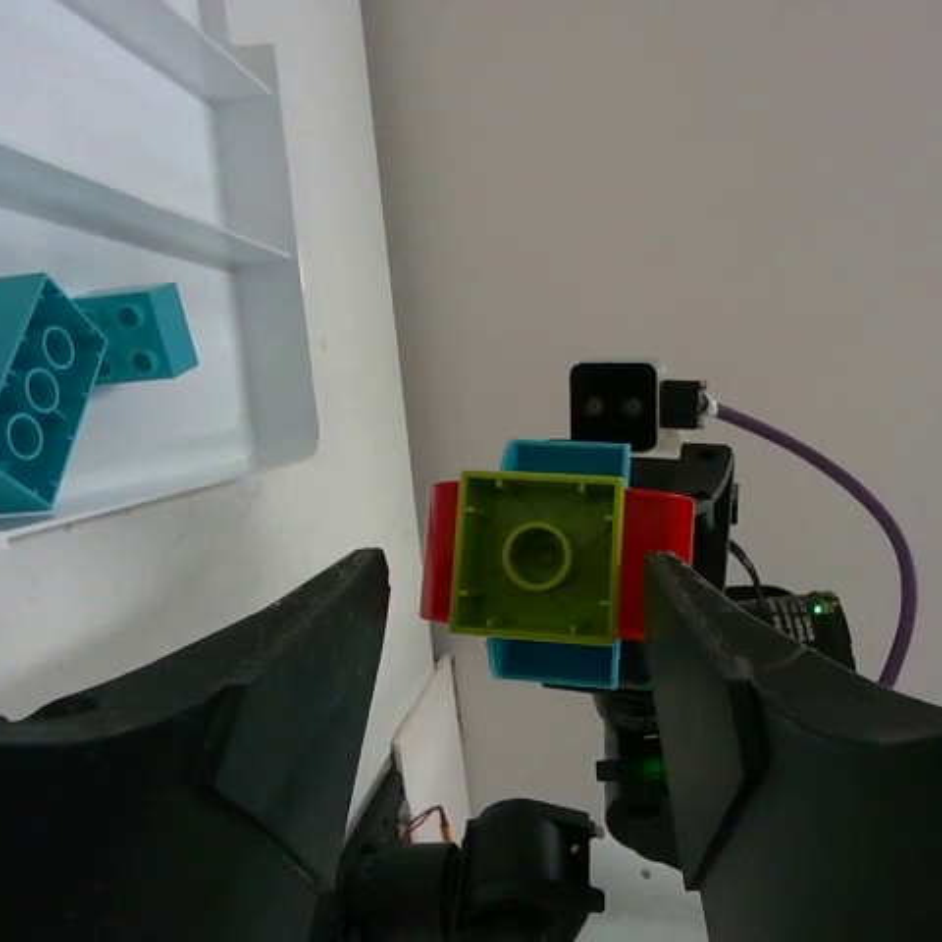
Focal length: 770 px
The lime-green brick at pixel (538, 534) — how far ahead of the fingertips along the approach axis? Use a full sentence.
The fingertips would draw even with the lime-green brick at pixel (538, 534) after a forward move of 10 mm.
